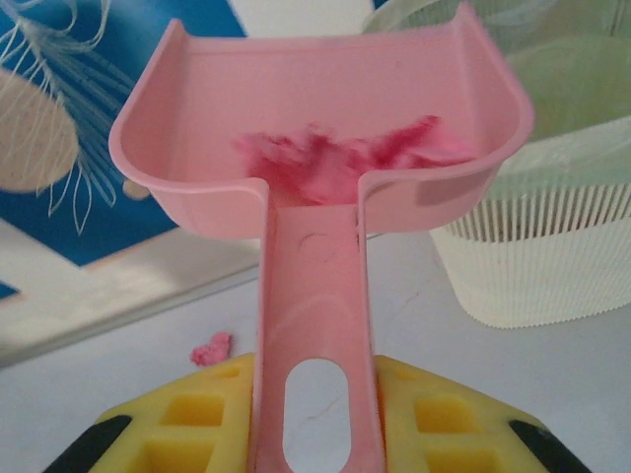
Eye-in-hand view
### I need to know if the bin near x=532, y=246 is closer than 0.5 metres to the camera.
yep

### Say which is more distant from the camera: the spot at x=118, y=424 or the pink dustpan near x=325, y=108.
pink dustpan near x=325, y=108

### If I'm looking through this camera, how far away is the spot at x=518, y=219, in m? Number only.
0.25

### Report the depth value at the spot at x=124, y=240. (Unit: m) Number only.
0.58

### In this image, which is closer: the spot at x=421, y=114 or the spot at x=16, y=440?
spot at x=421, y=114

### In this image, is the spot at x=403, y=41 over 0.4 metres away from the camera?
nope

